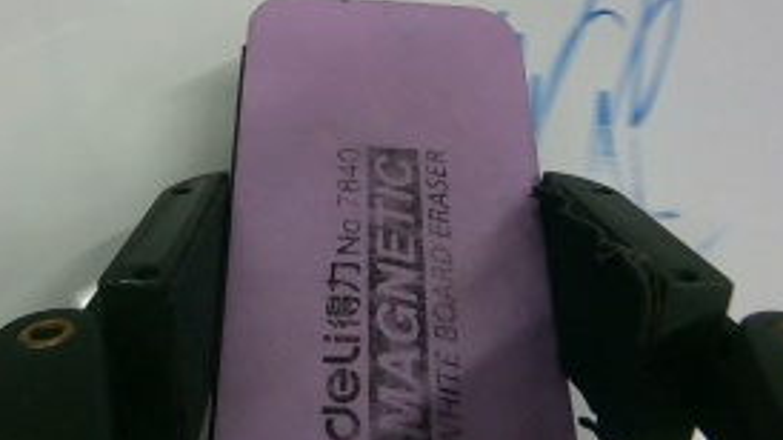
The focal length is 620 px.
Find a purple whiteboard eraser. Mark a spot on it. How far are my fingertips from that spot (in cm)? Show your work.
Where the fingertips would meet: at (378, 241), depth: about 11.4 cm
Purple whiteboard eraser: at (395, 424), depth: about 7.8 cm
Forward = object depth - fingertip depth = 7.8 - 11.4 = -3.6 cm
Right of the fingertips: about -0.1 cm
Down from the fingertips: about 2.1 cm
Straight-line distance = sqrt(forward^2 + right^2 + down^2) = sqrt((-3.6)^2 + (-0.1)^2 + 2.1^2) = 4.2 cm
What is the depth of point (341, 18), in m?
0.103
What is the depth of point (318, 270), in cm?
8.5
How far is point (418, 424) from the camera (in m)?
0.078
